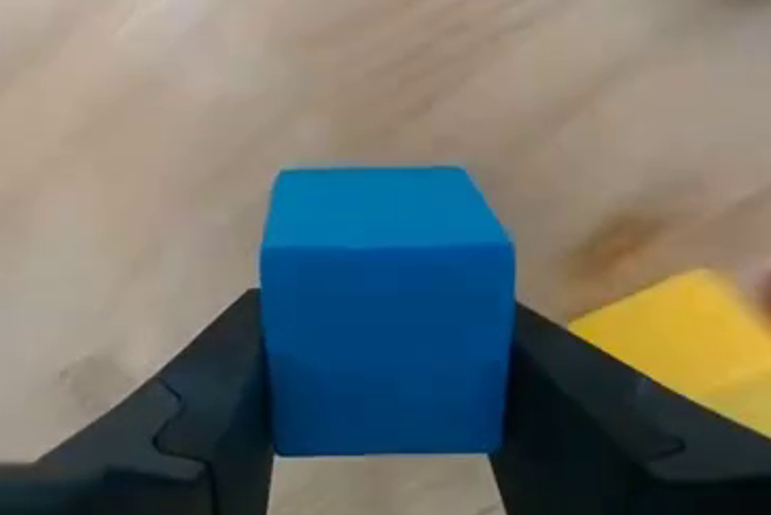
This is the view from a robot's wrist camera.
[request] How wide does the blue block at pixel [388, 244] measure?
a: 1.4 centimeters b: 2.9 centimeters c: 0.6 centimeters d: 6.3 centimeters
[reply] b
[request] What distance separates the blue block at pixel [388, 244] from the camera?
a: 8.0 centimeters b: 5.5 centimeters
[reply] a
